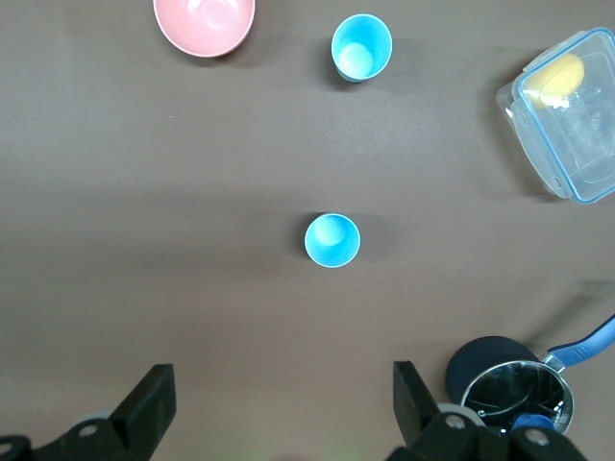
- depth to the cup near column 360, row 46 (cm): 54.0
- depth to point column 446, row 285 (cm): 61.3
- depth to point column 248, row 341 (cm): 64.2
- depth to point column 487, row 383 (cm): 61.1
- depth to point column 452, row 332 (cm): 63.0
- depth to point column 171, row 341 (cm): 64.5
